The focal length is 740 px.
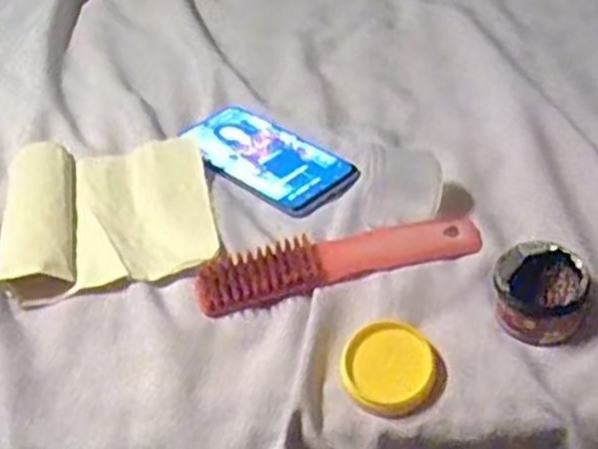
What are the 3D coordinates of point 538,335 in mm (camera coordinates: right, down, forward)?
(145, 67, 445)

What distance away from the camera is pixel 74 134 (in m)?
0.67

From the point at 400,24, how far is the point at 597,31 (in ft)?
0.65

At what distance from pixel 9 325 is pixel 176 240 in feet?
0.40

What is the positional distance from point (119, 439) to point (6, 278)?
0.13 meters

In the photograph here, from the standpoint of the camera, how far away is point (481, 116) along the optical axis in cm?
63.2

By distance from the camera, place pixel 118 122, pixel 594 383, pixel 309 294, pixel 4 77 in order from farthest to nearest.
pixel 4 77 > pixel 118 122 > pixel 309 294 > pixel 594 383

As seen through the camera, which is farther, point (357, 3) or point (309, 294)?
point (357, 3)

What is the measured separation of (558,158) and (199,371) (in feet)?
1.02

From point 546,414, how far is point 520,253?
98 millimetres

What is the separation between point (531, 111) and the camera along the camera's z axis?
61.2cm

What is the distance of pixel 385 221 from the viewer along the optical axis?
1.739 ft

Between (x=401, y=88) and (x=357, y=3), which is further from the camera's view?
(x=357, y=3)

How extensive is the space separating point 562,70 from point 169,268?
0.40 meters

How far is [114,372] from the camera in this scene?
0.47 metres

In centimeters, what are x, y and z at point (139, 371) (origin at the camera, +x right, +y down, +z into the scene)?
(-9.9, 9.2, 46.7)

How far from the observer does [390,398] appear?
43.9 cm

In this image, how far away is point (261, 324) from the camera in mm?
481

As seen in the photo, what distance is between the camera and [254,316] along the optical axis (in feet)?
1.59

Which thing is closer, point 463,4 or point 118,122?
point 118,122

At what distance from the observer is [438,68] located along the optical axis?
70.3 centimetres

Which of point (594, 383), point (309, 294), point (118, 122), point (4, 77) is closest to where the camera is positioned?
point (594, 383)

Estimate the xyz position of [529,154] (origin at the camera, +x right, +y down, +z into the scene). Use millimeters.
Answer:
(179, -54, 572)
